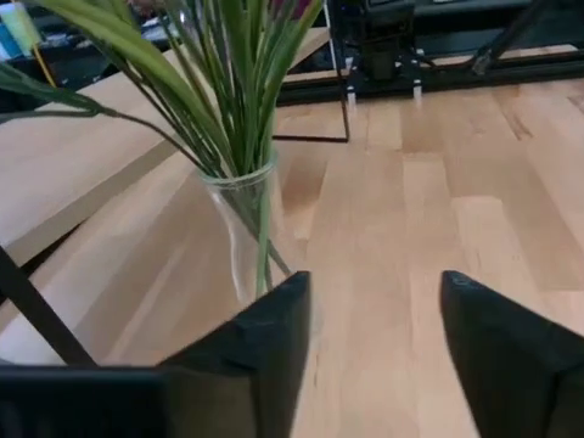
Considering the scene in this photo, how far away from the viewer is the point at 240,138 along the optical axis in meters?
0.199

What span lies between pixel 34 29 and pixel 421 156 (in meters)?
2.065

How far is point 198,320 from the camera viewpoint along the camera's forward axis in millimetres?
328

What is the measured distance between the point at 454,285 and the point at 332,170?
0.399 m

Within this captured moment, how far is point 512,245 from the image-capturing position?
0.322 m

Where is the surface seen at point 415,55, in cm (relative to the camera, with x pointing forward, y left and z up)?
(66.8, -21.5, 28.5)

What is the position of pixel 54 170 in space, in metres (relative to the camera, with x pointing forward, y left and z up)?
(0.253, 0.143, 0.029)

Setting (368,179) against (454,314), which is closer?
(454,314)

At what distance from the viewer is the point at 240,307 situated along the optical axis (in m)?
0.331

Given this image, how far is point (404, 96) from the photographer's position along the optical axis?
631mm

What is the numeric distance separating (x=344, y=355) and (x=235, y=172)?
0.151m

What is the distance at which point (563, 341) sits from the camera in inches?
2.37

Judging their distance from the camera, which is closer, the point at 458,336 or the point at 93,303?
the point at 458,336

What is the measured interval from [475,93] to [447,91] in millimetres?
44

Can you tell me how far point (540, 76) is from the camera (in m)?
0.579

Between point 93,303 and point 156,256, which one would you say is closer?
point 93,303

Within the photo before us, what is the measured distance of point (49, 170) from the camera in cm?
25.4

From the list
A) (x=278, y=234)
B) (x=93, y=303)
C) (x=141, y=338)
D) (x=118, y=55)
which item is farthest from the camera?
(x=93, y=303)

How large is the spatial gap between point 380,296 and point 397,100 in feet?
1.365

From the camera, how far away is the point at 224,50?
171 mm

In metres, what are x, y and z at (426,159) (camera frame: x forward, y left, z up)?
(0.461, -0.162, 0.071)

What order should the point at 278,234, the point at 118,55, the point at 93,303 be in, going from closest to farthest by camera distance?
the point at 118,55 → the point at 278,234 → the point at 93,303

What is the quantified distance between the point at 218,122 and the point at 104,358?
223 mm
